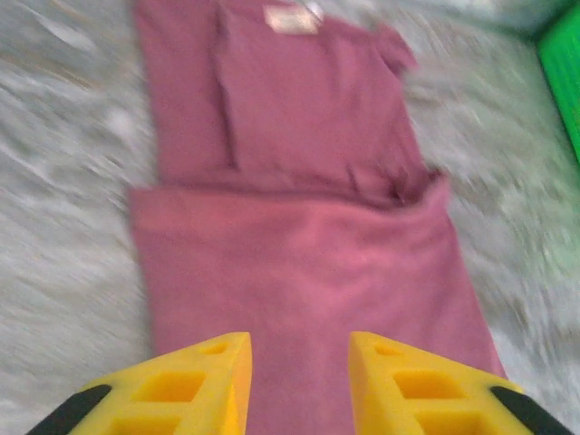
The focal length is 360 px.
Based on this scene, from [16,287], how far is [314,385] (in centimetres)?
18.6

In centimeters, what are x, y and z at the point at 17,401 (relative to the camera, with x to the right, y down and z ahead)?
(-13.8, 9.2, 17.6)

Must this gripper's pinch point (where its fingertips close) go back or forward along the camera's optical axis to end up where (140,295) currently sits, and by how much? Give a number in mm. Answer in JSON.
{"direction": "forward", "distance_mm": 118}

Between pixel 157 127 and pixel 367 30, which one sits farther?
pixel 367 30

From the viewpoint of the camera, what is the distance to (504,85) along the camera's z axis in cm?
44.6

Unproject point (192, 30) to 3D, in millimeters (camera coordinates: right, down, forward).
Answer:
(-79, -145, 273)

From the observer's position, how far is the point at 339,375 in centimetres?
25.0

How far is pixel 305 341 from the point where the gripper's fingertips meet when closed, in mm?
162

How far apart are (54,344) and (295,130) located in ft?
0.695

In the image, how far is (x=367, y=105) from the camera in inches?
12.71

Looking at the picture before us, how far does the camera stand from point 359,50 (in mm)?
327

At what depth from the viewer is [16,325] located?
0.601ft

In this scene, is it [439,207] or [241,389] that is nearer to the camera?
[241,389]

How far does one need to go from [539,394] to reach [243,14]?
43.6 centimetres

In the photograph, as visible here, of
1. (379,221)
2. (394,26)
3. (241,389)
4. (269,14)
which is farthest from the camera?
(394,26)

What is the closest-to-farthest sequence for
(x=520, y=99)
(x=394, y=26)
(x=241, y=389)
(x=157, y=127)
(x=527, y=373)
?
(x=241, y=389) → (x=157, y=127) → (x=527, y=373) → (x=394, y=26) → (x=520, y=99)

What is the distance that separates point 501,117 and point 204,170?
36.9 centimetres

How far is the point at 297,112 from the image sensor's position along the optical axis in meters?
0.292

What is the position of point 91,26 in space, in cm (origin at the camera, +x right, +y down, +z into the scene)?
(-13.9, -13.1, 24.0)

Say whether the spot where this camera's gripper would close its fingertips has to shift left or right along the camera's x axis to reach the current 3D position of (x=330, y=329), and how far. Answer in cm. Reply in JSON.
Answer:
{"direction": "right", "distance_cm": 2.5}

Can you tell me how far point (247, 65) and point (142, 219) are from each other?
14.9 cm

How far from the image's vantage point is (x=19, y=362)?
0.590ft

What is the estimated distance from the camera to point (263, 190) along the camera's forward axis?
0.252m

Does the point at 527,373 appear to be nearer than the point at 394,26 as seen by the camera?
Yes

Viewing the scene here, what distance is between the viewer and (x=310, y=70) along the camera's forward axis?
0.312m

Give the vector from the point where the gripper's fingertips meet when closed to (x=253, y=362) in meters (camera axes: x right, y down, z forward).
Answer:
(-0.027, 0.057, 0.132)

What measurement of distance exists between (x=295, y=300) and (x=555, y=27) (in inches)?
22.47
